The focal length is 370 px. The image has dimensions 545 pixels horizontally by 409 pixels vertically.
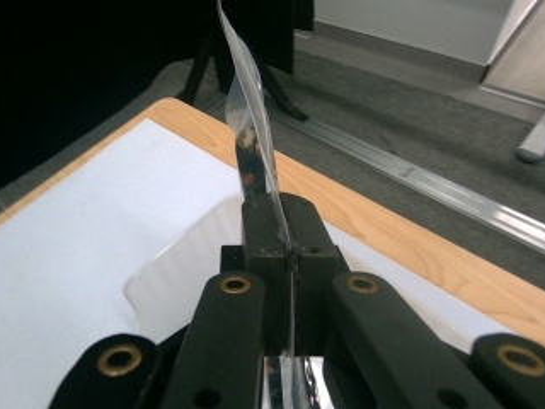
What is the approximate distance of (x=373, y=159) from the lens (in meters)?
1.317

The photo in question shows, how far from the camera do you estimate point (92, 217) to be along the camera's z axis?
0.405 metres

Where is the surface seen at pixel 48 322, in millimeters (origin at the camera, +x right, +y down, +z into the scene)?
(-213, 113, 334)

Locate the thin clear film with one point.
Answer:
[249, 111]

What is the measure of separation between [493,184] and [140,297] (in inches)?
47.15

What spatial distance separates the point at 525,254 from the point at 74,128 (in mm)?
1571

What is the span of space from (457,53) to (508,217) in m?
0.718

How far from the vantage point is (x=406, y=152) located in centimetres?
132.1

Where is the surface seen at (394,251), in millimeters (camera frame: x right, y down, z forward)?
(117, 45, 369)

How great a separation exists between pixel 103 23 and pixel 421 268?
1359 millimetres

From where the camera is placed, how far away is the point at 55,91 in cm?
125.6

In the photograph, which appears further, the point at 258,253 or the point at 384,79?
the point at 384,79

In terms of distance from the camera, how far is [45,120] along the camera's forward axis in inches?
50.56

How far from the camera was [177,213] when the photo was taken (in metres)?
0.400

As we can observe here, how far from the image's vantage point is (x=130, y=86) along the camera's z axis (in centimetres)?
148.9

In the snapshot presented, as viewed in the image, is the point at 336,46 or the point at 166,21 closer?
the point at 166,21

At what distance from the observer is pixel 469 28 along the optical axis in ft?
4.598

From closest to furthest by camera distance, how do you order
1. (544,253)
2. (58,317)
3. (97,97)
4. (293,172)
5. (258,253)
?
(258,253)
(58,317)
(293,172)
(544,253)
(97,97)
